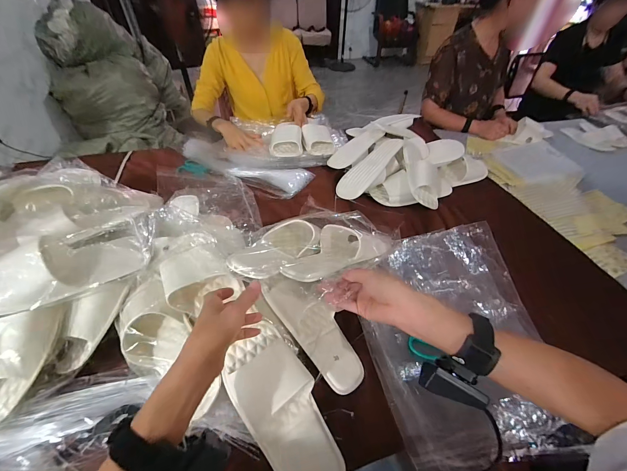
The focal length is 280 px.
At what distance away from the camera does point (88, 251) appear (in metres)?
0.453

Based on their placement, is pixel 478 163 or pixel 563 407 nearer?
pixel 563 407

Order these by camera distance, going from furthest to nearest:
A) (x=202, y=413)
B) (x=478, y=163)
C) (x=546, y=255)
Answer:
(x=478, y=163), (x=546, y=255), (x=202, y=413)

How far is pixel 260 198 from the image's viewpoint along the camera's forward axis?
78.2cm

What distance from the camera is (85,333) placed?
430 millimetres

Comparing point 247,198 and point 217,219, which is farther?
point 247,198

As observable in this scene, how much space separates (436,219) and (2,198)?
96.3 centimetres

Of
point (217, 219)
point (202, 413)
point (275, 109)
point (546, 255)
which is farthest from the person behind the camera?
point (275, 109)

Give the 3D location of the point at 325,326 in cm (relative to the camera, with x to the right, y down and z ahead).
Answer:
(2.0, 15.4, 47.8)

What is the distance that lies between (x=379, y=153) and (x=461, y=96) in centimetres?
93.4

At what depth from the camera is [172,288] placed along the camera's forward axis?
1.386 feet

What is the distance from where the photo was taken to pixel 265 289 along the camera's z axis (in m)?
0.487

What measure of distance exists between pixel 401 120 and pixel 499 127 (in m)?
0.611

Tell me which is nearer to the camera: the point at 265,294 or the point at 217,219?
the point at 265,294

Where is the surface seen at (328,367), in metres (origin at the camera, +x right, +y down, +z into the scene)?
(0.024, 0.204, 0.435)

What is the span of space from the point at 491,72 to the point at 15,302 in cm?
190.5

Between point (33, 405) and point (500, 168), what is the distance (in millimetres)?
1444

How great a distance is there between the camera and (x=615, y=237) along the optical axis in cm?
90.3

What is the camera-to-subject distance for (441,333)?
12.54 inches

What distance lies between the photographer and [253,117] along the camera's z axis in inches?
50.61

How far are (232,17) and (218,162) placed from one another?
62.8 cm

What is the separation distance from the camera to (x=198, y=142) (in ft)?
3.097

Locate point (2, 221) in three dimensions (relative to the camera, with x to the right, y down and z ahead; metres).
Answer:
(-0.570, -0.027, 0.516)
